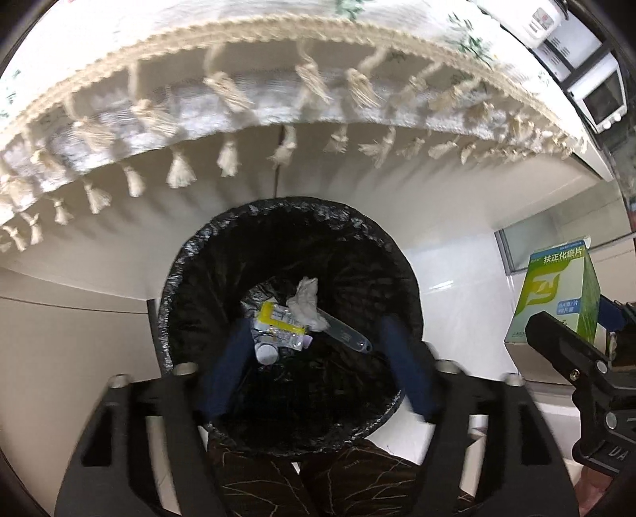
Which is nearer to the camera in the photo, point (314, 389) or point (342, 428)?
point (342, 428)

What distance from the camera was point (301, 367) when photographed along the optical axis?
382mm

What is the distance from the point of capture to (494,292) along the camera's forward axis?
3.465ft

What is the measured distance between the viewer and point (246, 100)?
0.254 feet

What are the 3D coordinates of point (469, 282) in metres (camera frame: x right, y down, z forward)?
(0.753, 0.100, 1.029)

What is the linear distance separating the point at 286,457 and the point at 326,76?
0.298m

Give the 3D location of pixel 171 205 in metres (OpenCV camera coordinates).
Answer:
(-0.134, -0.052, 0.195)

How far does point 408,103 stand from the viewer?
0.331 feet

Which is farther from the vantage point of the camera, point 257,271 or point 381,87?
point 257,271

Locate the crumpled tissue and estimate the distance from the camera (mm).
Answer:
(306, 302), 414 mm

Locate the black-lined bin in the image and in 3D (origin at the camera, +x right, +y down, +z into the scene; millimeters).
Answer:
(191,286), at (-131, 26, 233)

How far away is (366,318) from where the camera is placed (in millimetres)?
329

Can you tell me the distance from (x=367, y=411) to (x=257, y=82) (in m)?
0.297

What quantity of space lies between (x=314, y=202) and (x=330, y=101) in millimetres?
155

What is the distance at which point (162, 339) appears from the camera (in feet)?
0.640

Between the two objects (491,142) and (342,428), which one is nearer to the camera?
(491,142)

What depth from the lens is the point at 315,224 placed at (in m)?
0.262

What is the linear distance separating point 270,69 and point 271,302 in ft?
1.307

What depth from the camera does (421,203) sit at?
339 mm
